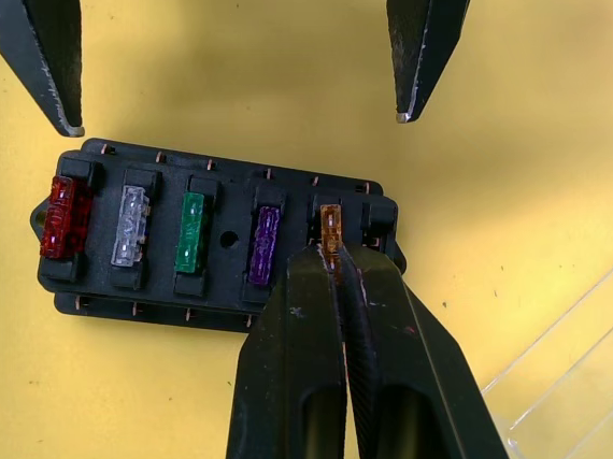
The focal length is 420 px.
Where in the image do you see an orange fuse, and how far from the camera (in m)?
(330, 223), 0.101 m

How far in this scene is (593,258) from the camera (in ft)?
0.557

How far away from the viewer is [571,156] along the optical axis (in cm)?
17.1

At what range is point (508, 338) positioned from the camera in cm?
16.1

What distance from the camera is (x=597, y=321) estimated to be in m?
0.168

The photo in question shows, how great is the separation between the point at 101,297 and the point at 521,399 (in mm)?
149

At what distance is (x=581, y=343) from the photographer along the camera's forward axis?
0.166m

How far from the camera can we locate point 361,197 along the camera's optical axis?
0.126 metres

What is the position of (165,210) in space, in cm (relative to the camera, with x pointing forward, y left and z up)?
(11.5, 3.9, 0.5)

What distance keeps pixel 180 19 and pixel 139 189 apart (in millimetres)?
71

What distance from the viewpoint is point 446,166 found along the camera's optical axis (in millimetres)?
159

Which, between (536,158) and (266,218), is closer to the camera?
(266,218)

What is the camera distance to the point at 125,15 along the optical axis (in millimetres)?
139

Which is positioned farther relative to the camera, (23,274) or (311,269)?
(23,274)

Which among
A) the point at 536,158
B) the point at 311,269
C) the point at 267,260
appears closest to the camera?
the point at 311,269

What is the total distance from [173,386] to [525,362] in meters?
0.127

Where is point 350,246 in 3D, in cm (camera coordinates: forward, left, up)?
(9.5, -1.0, -0.4)

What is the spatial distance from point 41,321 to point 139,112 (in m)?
0.074
